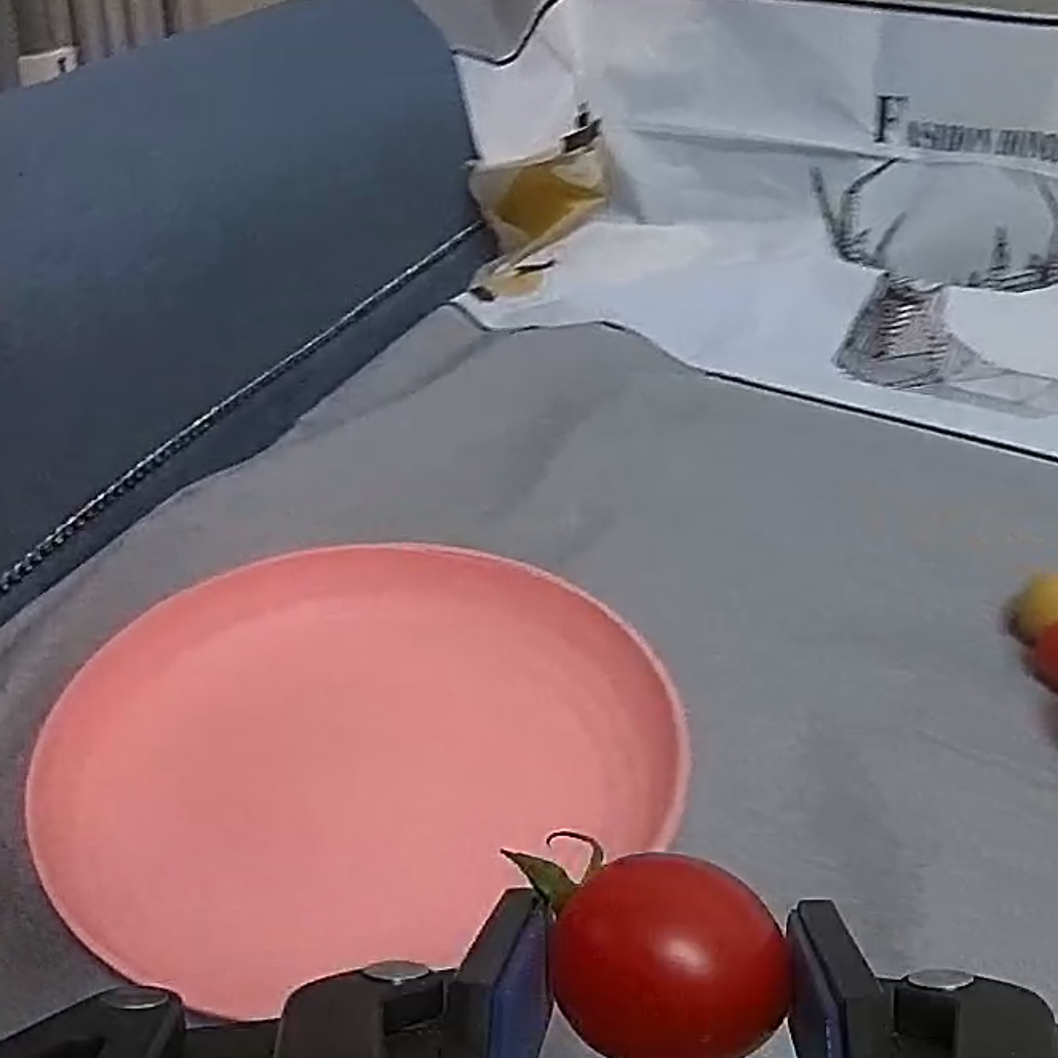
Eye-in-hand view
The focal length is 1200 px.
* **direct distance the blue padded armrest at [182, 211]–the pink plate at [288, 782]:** 24.6 cm
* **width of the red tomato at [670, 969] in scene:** 2.7 cm
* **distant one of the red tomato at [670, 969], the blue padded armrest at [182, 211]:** the blue padded armrest
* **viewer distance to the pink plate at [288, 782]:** 35.0 cm
